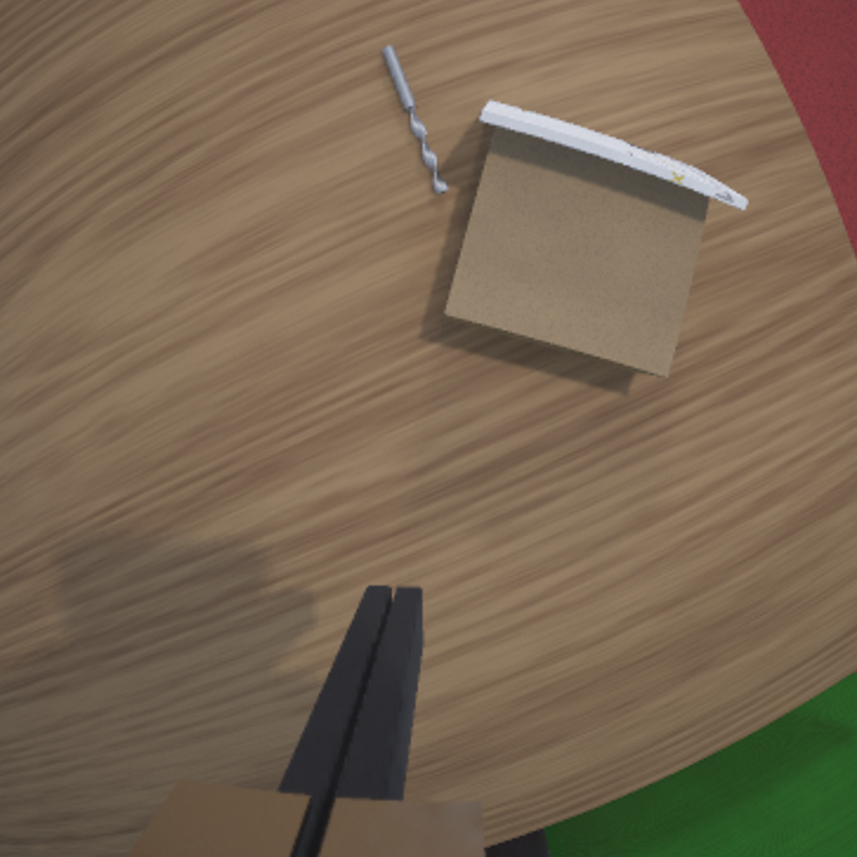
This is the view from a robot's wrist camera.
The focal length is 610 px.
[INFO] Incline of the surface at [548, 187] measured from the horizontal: 0°
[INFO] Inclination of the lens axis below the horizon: 82°
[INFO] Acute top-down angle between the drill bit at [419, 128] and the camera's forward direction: 24°
